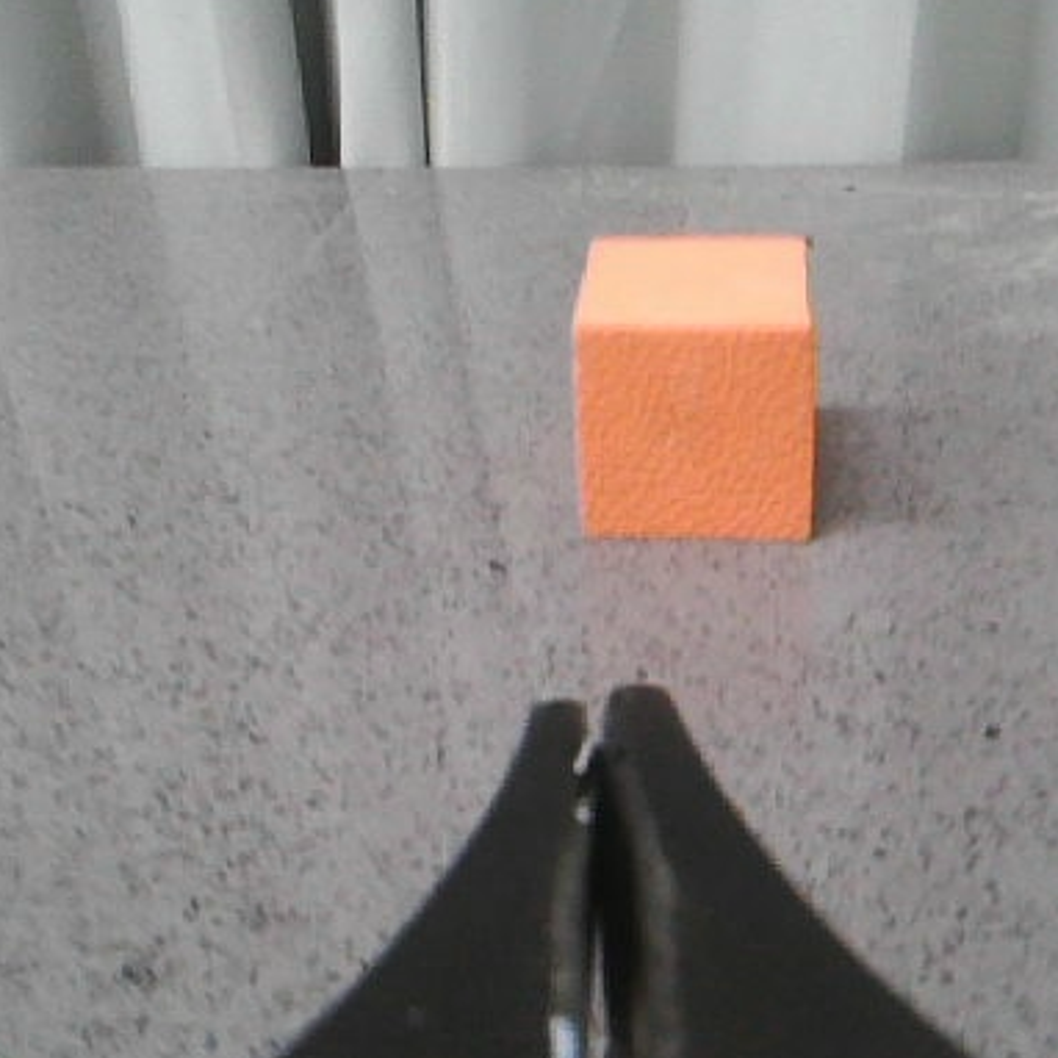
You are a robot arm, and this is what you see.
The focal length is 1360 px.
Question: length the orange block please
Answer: 8.4 cm

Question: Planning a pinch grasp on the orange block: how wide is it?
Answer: 5.8 cm

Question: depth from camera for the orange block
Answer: 32.5 cm

